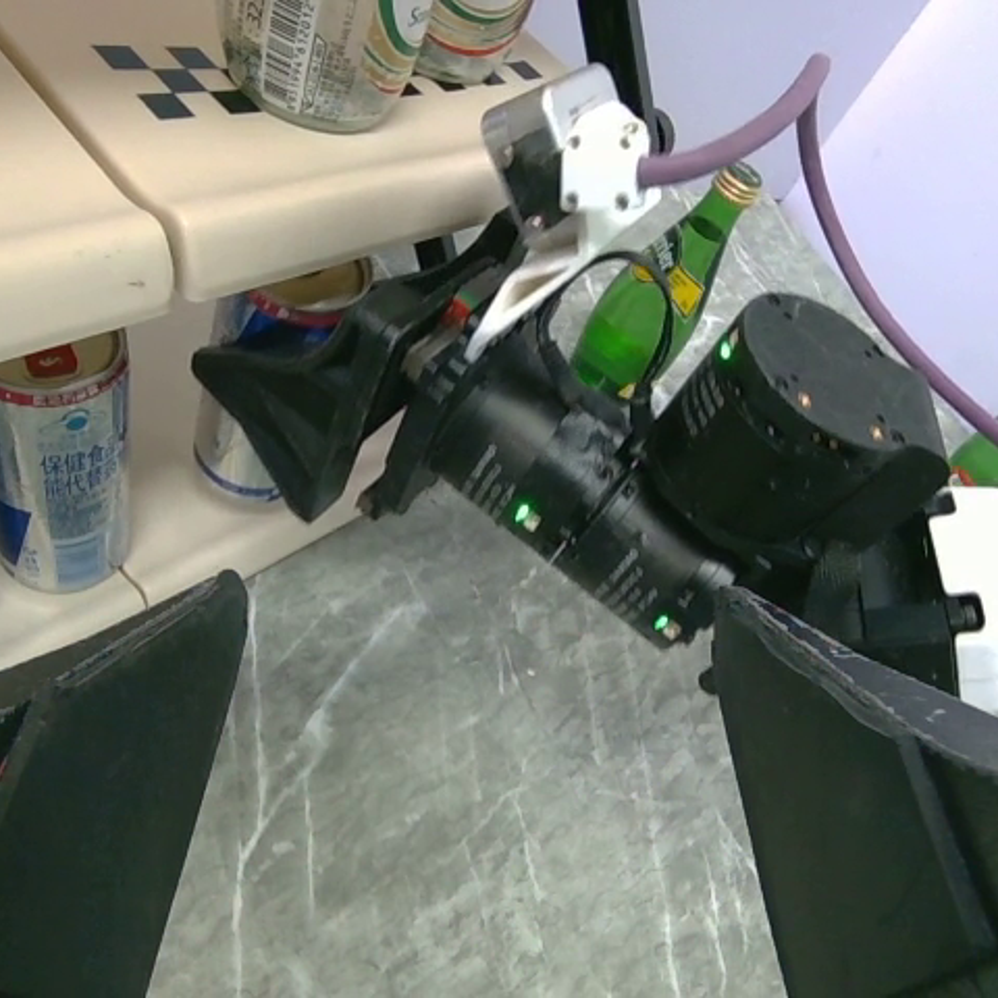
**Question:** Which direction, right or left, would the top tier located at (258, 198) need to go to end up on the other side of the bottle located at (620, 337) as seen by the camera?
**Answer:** right

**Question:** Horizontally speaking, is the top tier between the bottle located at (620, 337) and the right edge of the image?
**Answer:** no

